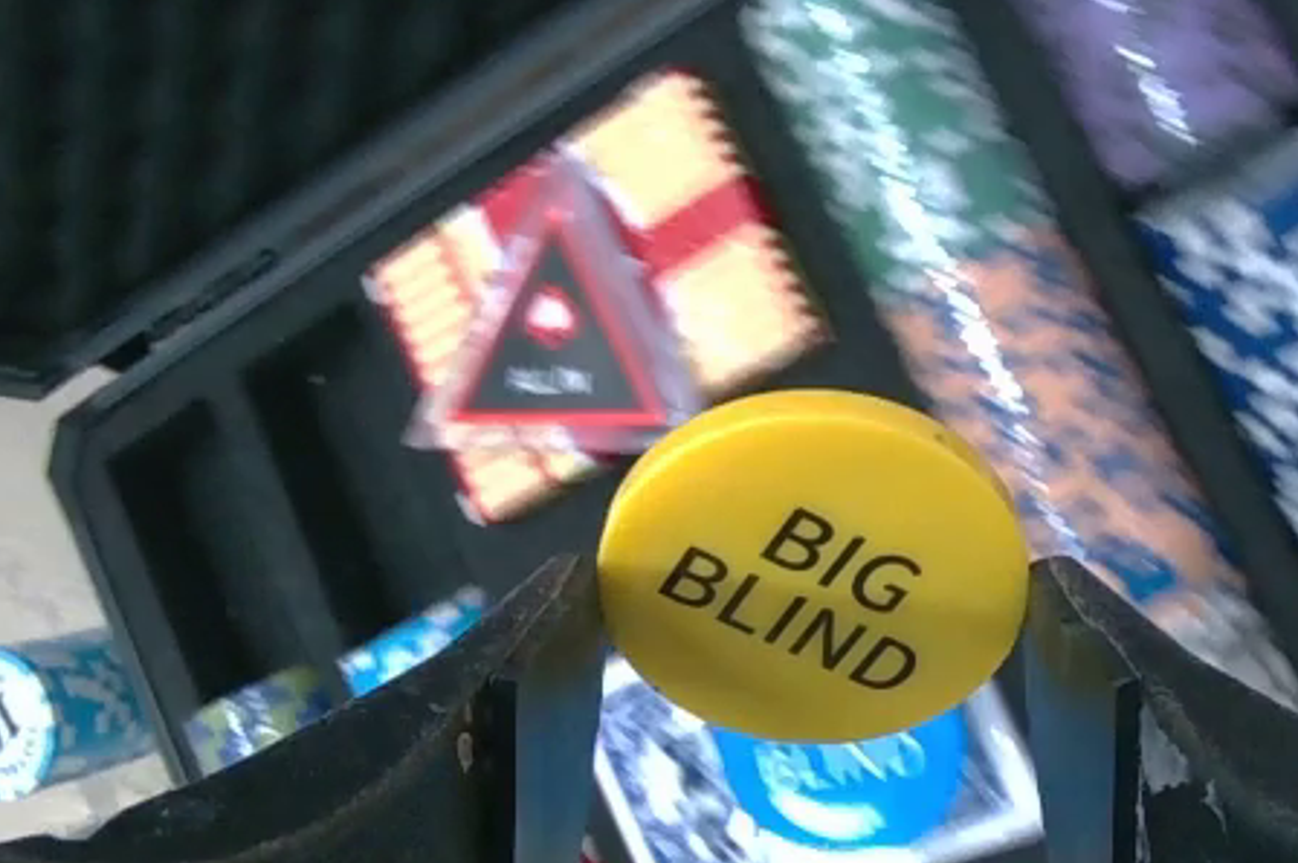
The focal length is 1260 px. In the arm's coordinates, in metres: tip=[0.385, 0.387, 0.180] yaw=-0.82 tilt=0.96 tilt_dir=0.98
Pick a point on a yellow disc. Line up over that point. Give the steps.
Yellow disc: at (809, 540)
Going straight down, the gripper lands at: (815, 580)
Error right in the image ≈ 0.003 m
Error up in the image ≈ 0.005 m
Image right, in the arm's axes = (cos(yaw), sin(yaw)) = (cos(-0.82), sin(-0.82)) = (0.682, -0.731)
Image up, in the arm's axes = (-sin(yaw), cos(yaw)) = (0.731, 0.682)
Move = error right * image right + error up * image up = 0.003 * (0.682, -0.731) + 0.005 * (0.731, 0.682) = (0.006, 0.001) m
Target = tip + move = (0.385, 0.387) + (0.006, 0.001) = (0.391, 0.388) m
Length of the move = sqrt(0.006^2 + 0.001^2) = 0.006 m
Lined up to begin with (within 0.02 m)? 0.006 < 0.02, so yes
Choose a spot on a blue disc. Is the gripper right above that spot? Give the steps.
Blue disc: at (853, 794)
Going straight down, the gripper lands at: (815, 580)
Error right in the image ≈ -0.024 m, after correcting for the viewing angle (in raw pixels, the point is right of the landing spot)
Error up in the image ≈ -0.049 m
Image right, in the arm's axes = (cos(yaw), sin(yaw)) = (cos(-0.82), sin(-0.82)) = (0.682, -0.731)
Image up, in the arm's axes = (-sin(yaw), cos(yaw)) = (0.731, 0.682)
Move = error right * image right + error up * image up = -0.024 * (0.682, -0.731) + (-0.049) * (0.731, 0.682) = (-0.052, -0.016) m
Target = tip + move = (0.385, 0.387) + (-0.052, -0.016) = (0.333, 0.371) m
Length of the move = sqrt((-0.052)^2 + (-0.016)^2) = 0.054 m
Lined up (within 0.02 m)? 0.054 >= 0.02, so no
